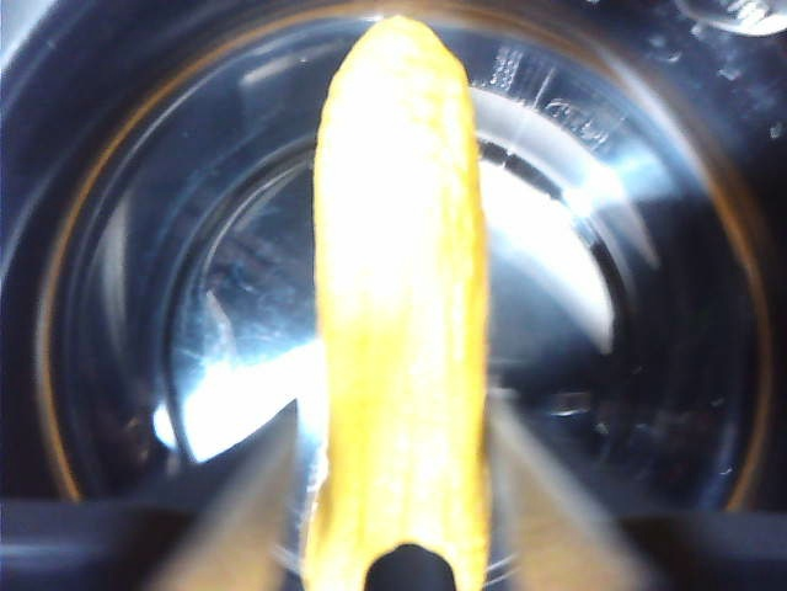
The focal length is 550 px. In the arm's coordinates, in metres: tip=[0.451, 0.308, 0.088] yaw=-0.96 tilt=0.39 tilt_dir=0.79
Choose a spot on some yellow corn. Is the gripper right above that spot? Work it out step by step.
Yellow corn: pixel (400, 283)
Spot straight below the gripper: (402, 400)
Gap right in the picture ≈ 0.001 m
Gap up in the picture ≈ 0.027 m
Picture right, in the arm's axes = (cos(yaw), sin(yaw)) = (cos(-0.96), sin(-0.96)) = (0.574, -0.819)
Picture up, in the arm's axes = (-sin(yaw), cos(yaw)) = (0.819, 0.574)
Move = gap right * picture right + gap up * picture up = 0.001 * (0.574, -0.819) + 0.027 * (0.819, 0.574) = (0.023, 0.015) m
Target = tip + move = (0.451, 0.308) + (0.023, 0.015) = (0.474, 0.323) m
Length of the move = sqrt(0.023^2 + 0.015^2) = 0.027 m
Lined up (within 0.02 m)? 0.027 >= 0.02, so no
